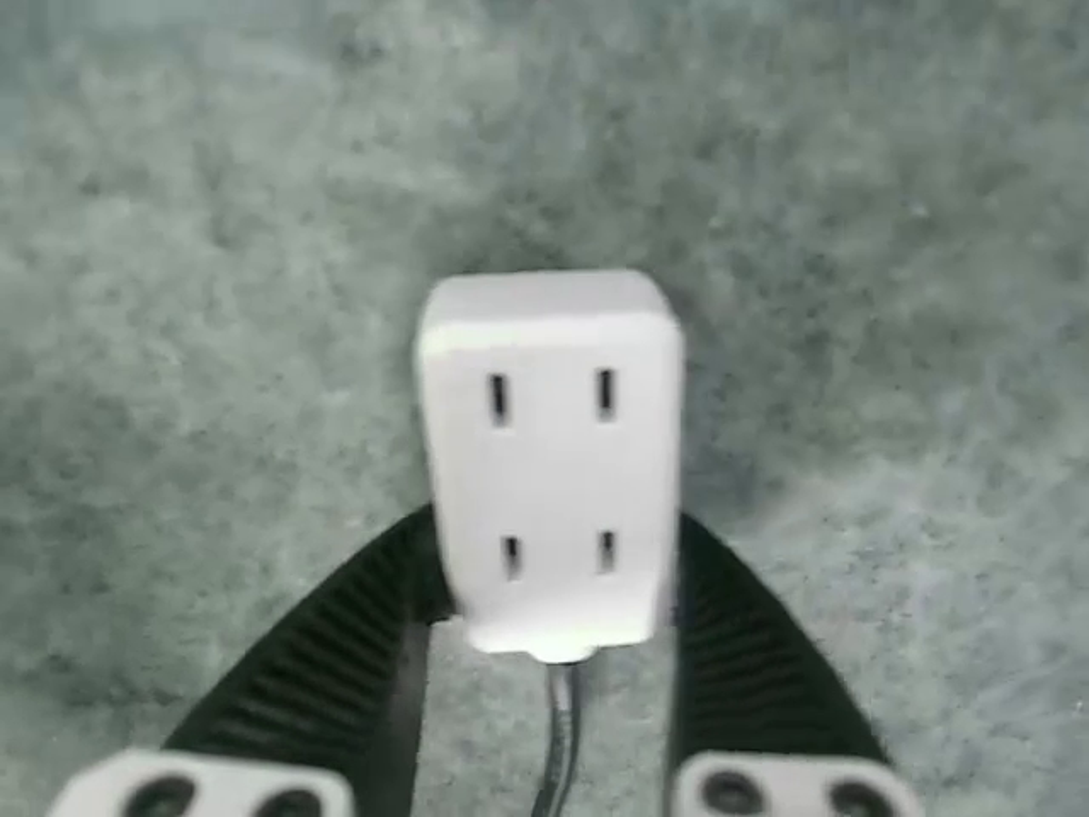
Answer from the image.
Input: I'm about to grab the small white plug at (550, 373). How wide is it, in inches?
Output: approximately 1.2 inches
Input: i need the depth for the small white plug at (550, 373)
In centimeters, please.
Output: approximately 8.8 centimeters
